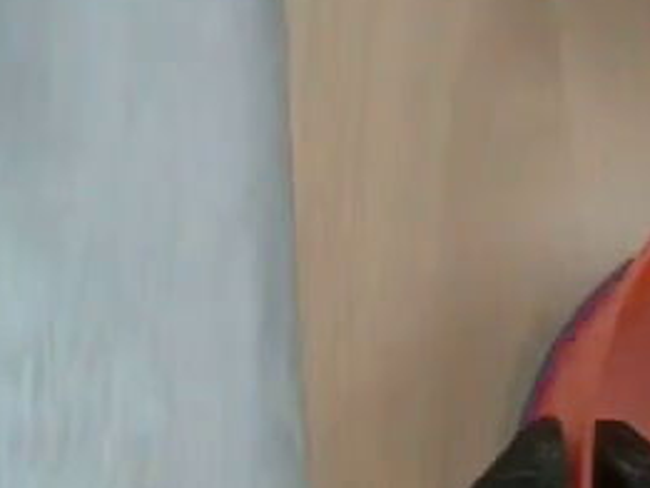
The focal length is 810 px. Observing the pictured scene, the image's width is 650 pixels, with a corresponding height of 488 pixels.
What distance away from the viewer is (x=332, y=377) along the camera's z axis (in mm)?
230

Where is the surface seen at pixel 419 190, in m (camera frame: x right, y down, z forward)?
(0.028, -0.015, 0.233)

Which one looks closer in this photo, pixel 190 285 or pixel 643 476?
pixel 643 476

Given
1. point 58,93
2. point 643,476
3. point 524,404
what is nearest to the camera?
point 643,476

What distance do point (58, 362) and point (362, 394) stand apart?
0.317 ft

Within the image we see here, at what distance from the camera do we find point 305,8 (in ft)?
0.805

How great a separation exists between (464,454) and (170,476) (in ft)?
0.307

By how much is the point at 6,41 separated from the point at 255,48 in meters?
0.075

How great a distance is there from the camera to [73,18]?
0.920 feet

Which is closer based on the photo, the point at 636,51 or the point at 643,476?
the point at 643,476

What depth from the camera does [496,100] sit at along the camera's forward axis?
23.2 cm

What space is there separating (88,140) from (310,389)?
4.24 inches

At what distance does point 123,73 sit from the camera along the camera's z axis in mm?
277

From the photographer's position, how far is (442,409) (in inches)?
8.79

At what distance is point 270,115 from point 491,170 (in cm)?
7.8

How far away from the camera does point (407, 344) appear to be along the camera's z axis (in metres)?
0.228

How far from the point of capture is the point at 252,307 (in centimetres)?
26.3

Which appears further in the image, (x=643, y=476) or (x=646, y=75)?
(x=646, y=75)

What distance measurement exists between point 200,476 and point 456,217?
0.371 ft

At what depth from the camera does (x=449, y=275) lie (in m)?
0.228

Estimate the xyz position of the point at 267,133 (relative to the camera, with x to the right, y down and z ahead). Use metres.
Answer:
(-0.016, -0.035, 0.270)

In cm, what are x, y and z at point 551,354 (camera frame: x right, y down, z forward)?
(6.4, 3.1, 21.8)

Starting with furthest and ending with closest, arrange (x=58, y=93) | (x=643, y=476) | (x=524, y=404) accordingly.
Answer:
(x=58, y=93) > (x=524, y=404) > (x=643, y=476)
